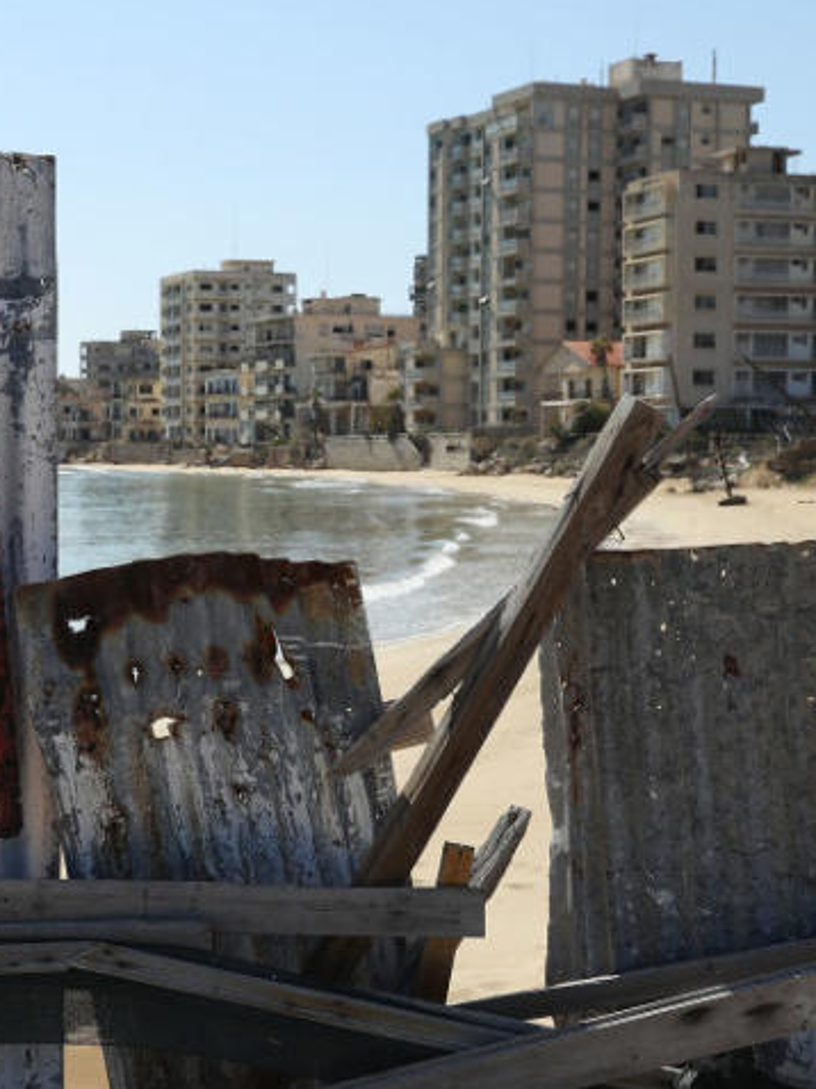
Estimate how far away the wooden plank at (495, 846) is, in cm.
334.2
